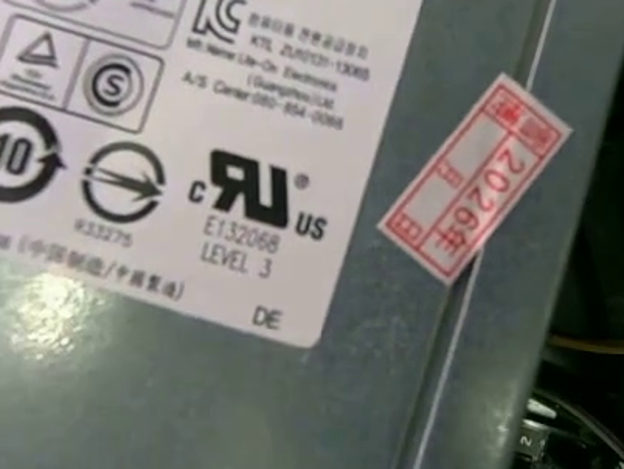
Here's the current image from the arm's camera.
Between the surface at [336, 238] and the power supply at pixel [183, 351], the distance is 1.4 centimetres.
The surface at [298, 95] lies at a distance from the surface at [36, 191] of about 2.0 centimetres.
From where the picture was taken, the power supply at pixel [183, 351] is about 4.6 centimetres away.
